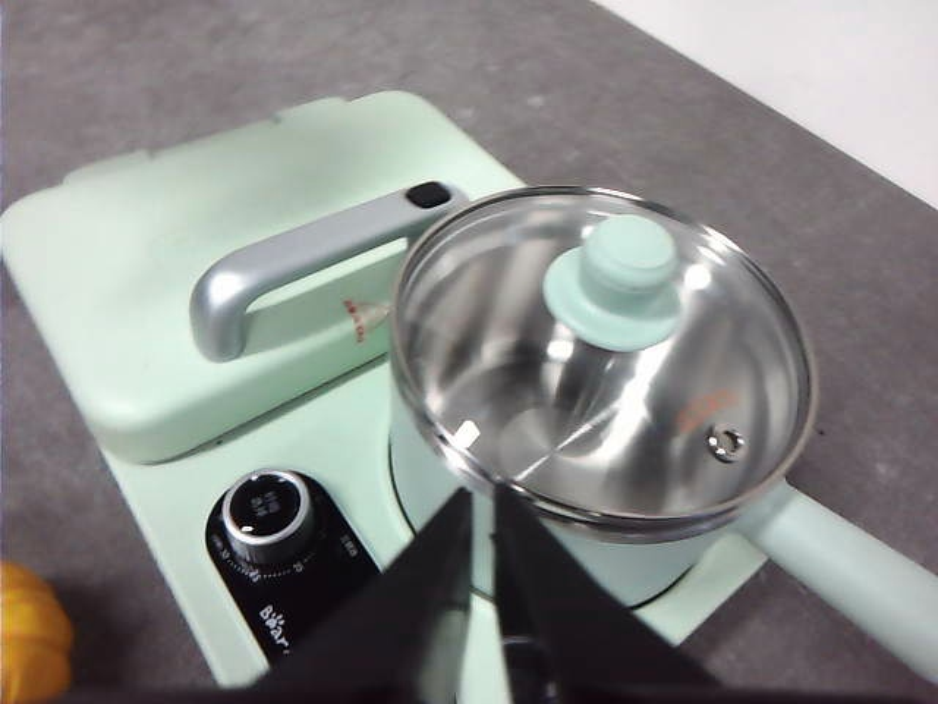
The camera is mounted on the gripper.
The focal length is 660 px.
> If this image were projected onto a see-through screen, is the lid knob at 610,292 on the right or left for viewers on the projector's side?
right
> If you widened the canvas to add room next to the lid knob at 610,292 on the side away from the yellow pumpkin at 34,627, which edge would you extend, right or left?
right
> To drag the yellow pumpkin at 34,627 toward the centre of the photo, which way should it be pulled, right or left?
right
